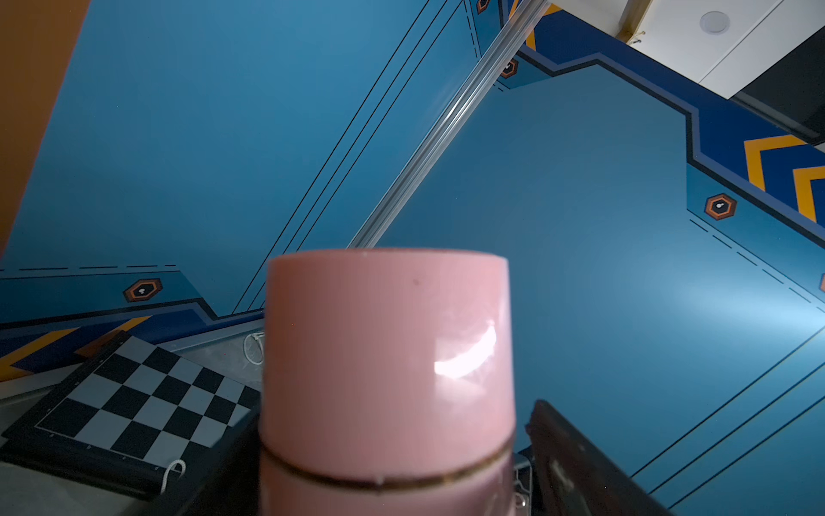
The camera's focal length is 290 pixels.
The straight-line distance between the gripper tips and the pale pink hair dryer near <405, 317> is 2 in.
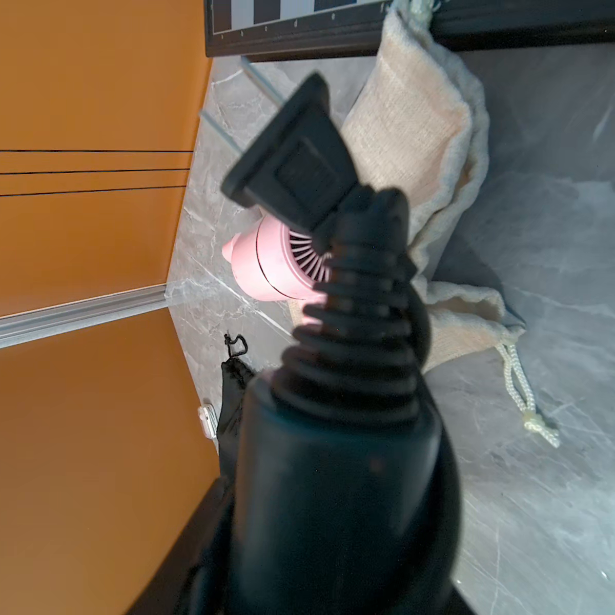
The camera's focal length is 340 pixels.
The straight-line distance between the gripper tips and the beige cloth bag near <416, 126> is 6 in.
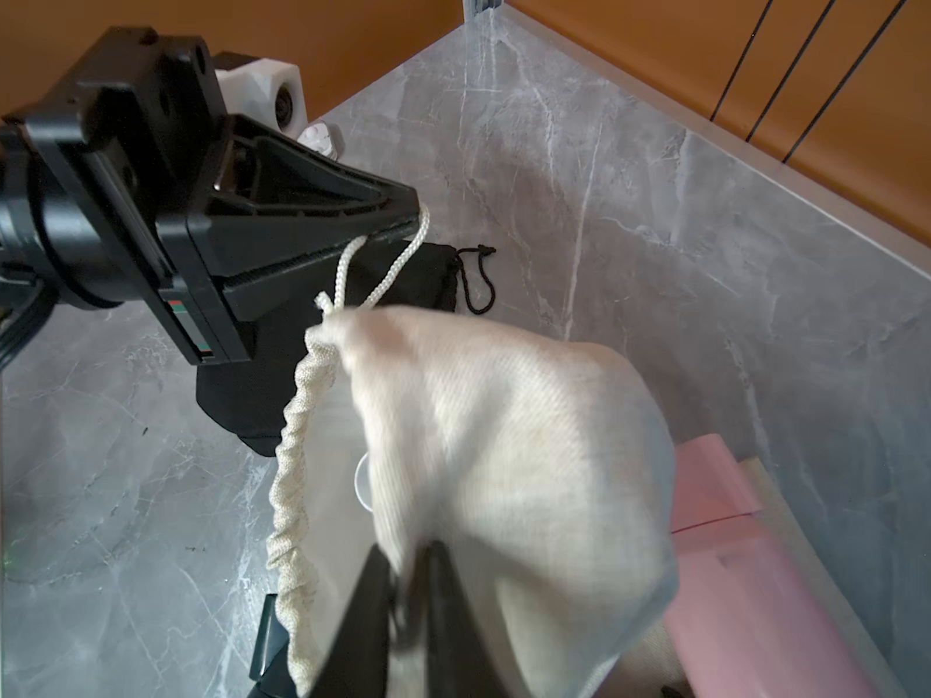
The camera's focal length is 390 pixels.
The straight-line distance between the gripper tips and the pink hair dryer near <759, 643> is 7 in.
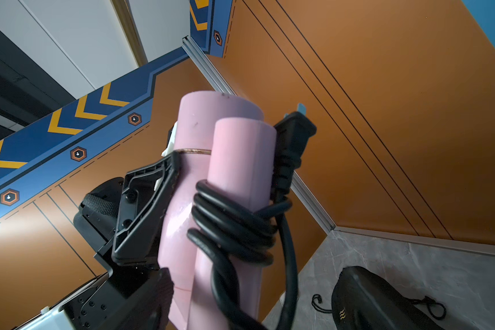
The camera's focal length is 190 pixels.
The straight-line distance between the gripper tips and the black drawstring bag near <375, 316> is 2 in.
